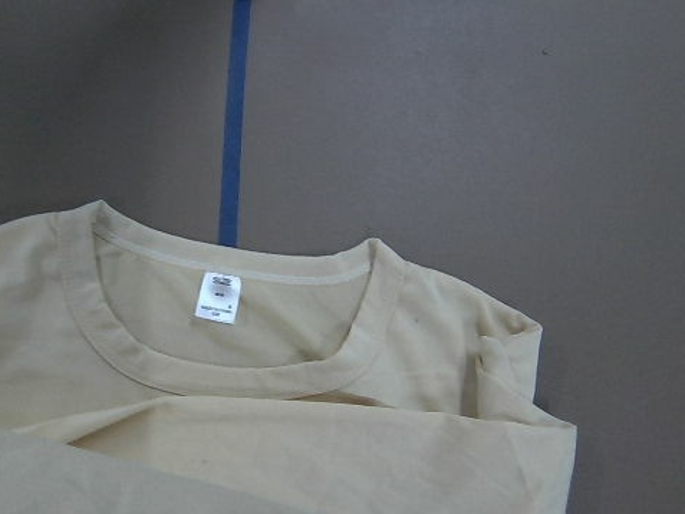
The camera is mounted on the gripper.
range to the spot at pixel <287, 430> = 35 cm
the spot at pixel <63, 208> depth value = 35 cm
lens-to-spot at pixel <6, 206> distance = 35 cm
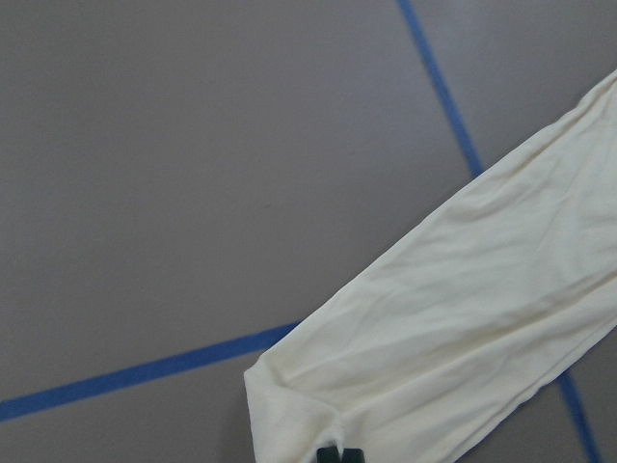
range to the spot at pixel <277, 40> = 34 cm
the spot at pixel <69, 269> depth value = 27 cm
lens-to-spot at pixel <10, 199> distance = 28 cm
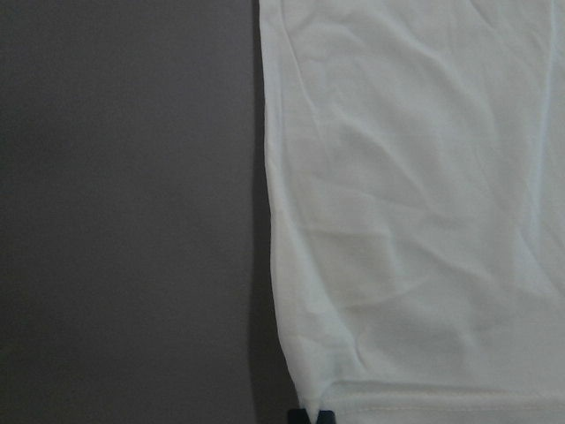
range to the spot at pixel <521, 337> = 19 cm
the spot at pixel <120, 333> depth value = 16 cm
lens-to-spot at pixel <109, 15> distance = 18 cm
